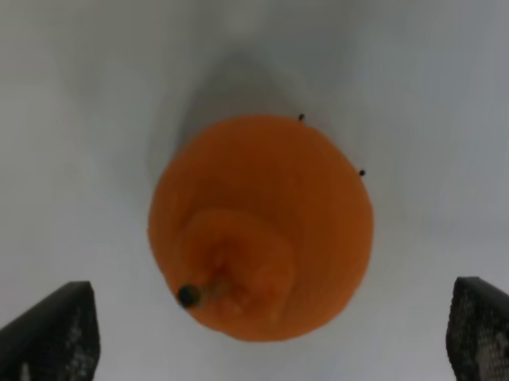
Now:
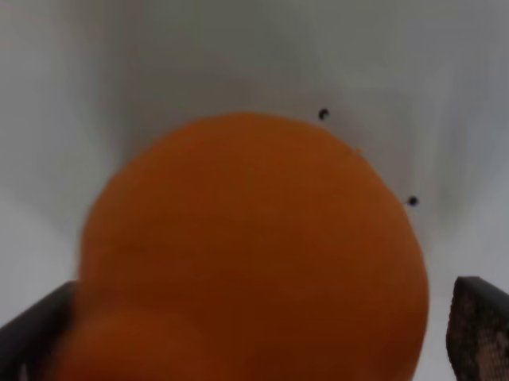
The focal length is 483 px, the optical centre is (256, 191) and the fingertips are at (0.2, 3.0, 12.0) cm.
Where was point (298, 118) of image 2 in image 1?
[285, 115]
